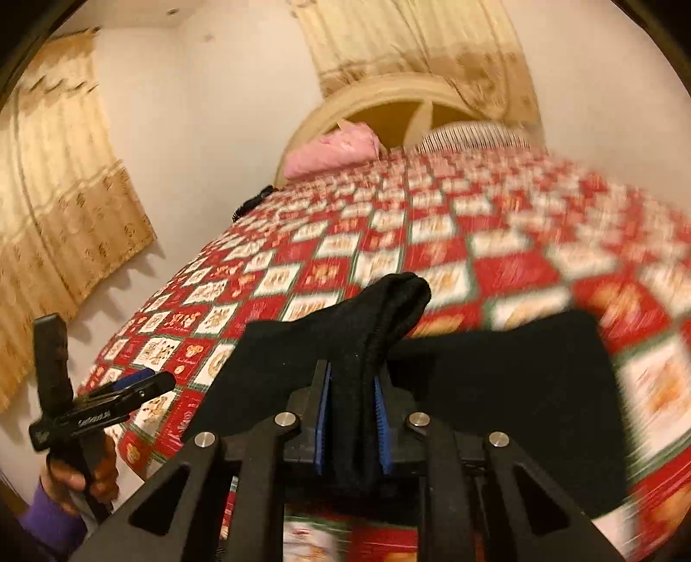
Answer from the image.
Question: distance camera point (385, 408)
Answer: 0.079 m

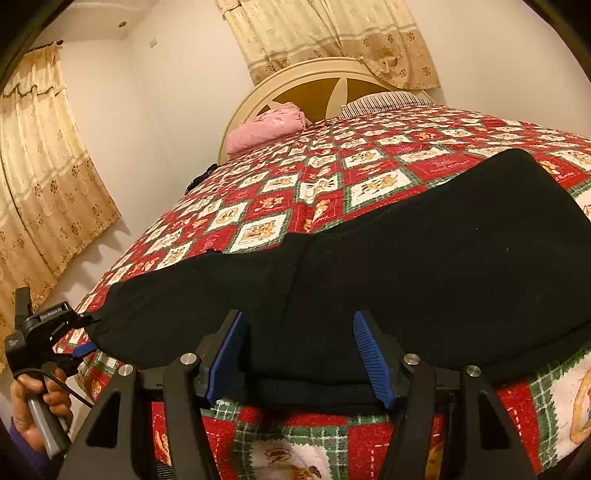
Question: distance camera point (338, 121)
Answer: 1.187 m

